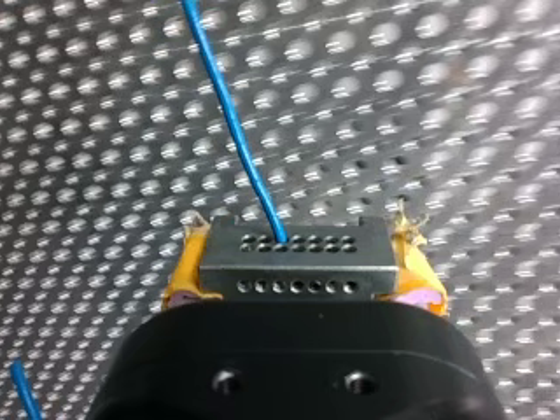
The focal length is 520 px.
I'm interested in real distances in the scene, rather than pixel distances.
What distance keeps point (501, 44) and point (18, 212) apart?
0.977 feet

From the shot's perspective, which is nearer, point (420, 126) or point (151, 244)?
point (420, 126)

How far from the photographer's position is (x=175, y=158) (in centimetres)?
29.1

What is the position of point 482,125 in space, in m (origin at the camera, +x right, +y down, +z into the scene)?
(0.091, -0.038, 0.234)

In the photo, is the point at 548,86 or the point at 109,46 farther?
the point at 109,46

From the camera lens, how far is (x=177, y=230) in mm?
311

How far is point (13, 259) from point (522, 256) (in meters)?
0.321

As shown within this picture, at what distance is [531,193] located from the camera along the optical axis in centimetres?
24.1

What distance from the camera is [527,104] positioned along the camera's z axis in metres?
0.225

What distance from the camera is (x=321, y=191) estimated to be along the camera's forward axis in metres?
0.273

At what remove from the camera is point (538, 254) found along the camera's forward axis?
0.825 feet

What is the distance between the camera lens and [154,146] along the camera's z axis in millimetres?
292

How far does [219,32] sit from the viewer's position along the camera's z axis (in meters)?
0.254

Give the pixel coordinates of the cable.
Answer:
(228, 114)

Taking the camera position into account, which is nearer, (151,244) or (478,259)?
(478,259)

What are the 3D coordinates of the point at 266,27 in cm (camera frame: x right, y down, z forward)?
(-0.6, -8.5, 24.6)

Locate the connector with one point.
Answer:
(294, 263)

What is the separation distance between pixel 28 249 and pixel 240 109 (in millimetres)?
187

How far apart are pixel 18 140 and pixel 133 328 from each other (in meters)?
0.139
